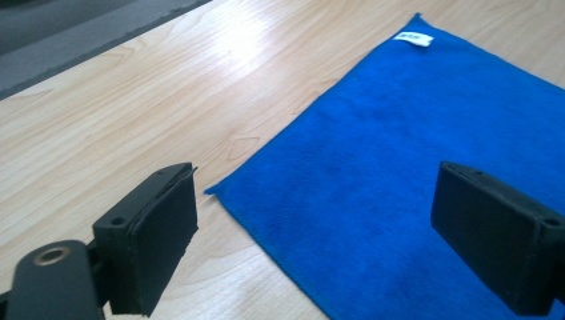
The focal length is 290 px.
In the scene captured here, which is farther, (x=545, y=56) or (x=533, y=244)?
(x=545, y=56)

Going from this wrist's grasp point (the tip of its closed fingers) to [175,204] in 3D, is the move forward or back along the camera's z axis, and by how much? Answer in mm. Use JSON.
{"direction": "back", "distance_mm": 33}

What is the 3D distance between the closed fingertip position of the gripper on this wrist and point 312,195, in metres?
0.10

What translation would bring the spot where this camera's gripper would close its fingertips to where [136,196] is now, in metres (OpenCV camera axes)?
(-0.047, 0.002, -0.040)

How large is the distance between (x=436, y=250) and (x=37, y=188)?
0.28m

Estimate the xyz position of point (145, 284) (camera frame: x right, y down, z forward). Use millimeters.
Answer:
(-32, 29, 67)

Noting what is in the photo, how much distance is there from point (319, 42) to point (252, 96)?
4.04 inches

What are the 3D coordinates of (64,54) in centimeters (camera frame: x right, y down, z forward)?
(-86.3, -41.9, 113.3)

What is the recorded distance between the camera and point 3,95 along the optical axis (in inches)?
39.98

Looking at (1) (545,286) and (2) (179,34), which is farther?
(2) (179,34)

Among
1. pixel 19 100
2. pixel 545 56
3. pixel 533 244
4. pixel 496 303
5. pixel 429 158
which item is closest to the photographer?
pixel 533 244

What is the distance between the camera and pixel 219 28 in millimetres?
313

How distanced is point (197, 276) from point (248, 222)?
4.6 centimetres

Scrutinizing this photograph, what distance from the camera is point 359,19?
326 mm

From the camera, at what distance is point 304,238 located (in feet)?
0.64

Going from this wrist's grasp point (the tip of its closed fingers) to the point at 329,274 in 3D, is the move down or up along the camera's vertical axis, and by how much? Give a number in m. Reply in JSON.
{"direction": "down", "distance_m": 0.065}

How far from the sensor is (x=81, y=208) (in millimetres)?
203

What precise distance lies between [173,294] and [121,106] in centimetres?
16.8

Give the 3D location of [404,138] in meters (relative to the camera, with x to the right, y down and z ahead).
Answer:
(0.100, -0.018, 0.238)

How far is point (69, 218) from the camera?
7.85 inches

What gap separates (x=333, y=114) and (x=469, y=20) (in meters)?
0.22

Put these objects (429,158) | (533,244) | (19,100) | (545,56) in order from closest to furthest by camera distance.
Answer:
(533,244) → (429,158) → (19,100) → (545,56)

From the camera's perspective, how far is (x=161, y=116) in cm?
24.7

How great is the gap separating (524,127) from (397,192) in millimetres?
139

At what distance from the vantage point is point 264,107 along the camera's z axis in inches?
10.03

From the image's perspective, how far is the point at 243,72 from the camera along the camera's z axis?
0.28m

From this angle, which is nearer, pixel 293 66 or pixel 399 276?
pixel 399 276
